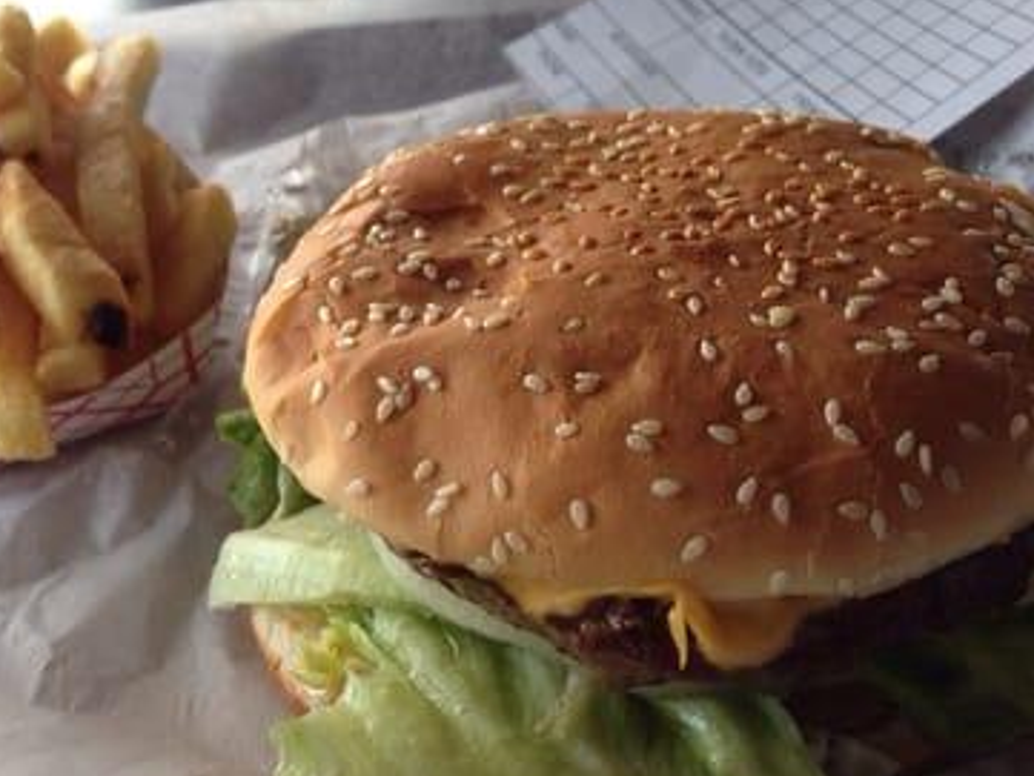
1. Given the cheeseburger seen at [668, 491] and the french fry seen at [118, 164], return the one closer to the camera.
the cheeseburger
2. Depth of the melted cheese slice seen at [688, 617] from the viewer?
about 32.8 cm
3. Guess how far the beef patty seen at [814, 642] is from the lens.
about 33.8 cm
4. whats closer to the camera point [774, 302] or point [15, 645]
point [774, 302]
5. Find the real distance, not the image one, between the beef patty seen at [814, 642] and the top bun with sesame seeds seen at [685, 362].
about 4.4 cm
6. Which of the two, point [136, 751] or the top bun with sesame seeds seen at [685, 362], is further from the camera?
point [136, 751]
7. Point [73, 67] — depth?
about 45.1 cm
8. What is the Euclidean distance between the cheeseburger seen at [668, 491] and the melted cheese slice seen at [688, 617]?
about 1.8 cm
